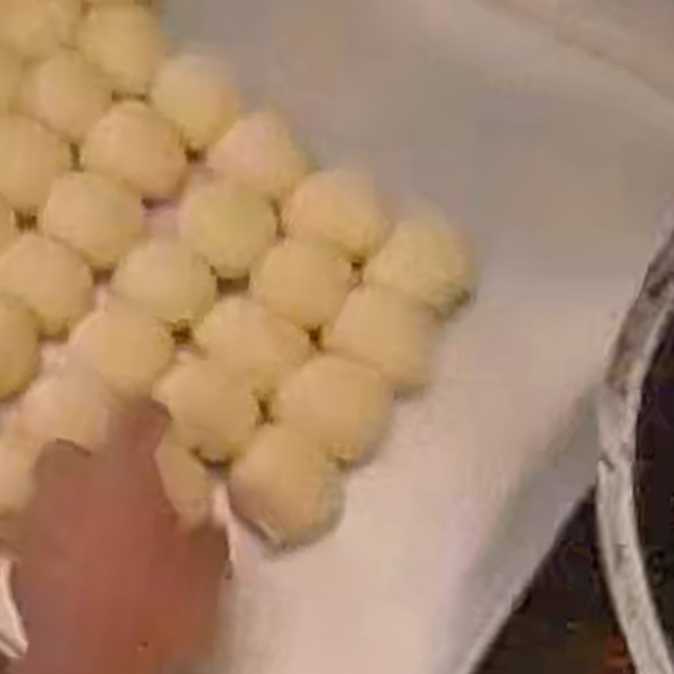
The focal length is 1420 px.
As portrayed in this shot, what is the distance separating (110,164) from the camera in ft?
2.180

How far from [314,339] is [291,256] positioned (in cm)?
4.5

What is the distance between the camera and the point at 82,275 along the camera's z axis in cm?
64.4

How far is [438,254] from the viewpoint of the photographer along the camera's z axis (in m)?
0.646

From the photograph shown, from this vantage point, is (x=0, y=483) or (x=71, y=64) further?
(x=71, y=64)

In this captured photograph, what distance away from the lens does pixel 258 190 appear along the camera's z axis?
666 mm

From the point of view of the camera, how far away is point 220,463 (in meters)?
0.606

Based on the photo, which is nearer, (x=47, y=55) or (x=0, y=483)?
(x=0, y=483)

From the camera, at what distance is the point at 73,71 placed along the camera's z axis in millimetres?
686

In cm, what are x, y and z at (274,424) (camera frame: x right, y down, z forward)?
(-2.7, 3.8, 61.1)

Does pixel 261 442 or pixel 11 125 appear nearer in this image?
pixel 261 442

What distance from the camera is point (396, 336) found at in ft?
2.084

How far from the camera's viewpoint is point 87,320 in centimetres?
63.1

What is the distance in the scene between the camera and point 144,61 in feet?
2.285

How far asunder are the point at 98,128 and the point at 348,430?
18.9cm

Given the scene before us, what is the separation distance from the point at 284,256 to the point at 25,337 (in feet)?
0.405

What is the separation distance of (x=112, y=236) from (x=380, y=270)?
12.4cm

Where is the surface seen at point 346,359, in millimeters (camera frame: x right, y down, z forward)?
(4, 10, 629)

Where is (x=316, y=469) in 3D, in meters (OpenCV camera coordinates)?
(-0.009, 0.057, 0.614)

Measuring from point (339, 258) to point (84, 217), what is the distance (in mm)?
119

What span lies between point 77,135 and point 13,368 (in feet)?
0.387
